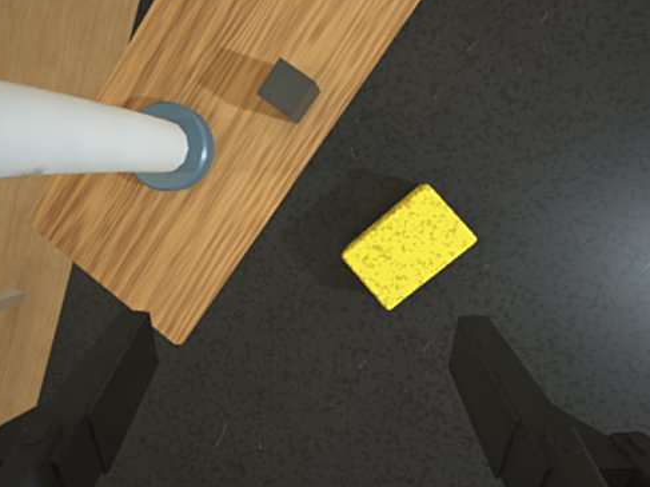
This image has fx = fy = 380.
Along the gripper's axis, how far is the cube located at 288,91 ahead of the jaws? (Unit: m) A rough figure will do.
0.26 m

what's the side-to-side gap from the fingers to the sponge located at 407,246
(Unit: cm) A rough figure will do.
right 9 cm

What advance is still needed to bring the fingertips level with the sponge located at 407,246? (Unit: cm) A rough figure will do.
19 cm

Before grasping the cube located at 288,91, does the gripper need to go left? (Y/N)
Y

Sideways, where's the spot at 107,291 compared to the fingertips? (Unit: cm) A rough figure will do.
left 22 cm

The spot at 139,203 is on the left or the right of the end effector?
left

